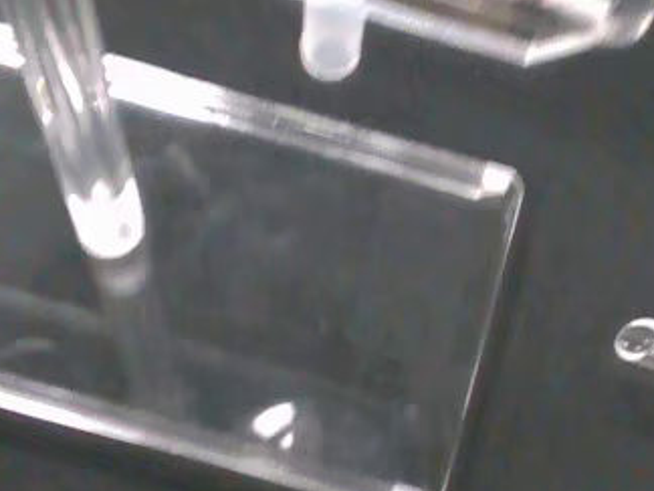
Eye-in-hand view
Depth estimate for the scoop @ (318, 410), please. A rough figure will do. The camera can't see the scoop from here.
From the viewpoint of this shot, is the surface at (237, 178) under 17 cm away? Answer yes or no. No.
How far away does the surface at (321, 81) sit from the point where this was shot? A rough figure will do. ~34 cm.
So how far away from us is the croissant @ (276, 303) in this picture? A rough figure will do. I can't spot any croissant.
